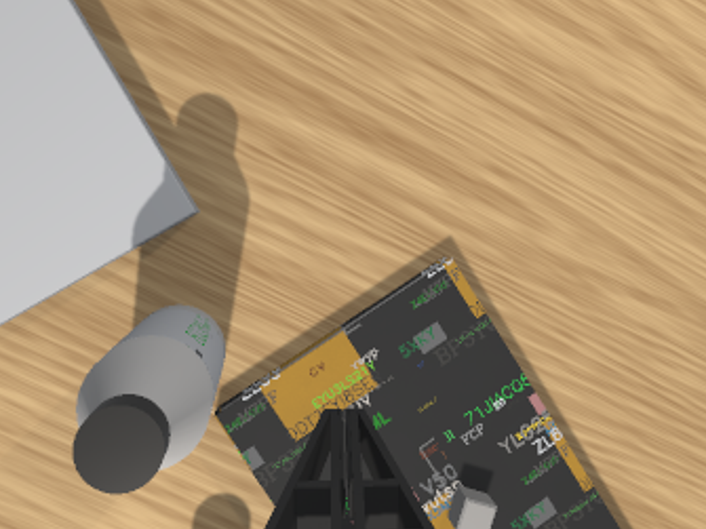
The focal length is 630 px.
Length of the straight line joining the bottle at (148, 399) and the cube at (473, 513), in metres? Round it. It comes to 0.21 metres.
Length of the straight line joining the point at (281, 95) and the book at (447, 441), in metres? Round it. It comes to 0.22 metres.
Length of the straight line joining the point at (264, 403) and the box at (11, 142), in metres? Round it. It comes to 0.19 metres.
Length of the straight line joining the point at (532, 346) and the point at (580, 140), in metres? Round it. It comes to 0.13 metres.
